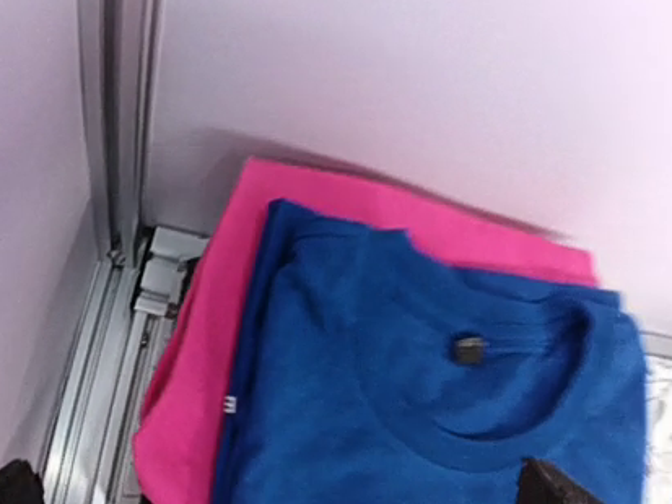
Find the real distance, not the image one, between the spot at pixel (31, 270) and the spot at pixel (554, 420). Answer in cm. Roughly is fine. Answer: around 27 cm
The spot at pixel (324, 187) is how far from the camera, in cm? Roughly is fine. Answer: around 29 cm
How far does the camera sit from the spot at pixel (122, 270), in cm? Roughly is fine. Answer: around 39 cm
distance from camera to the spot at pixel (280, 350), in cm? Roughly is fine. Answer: around 23 cm
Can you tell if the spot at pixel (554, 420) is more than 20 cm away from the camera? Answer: yes
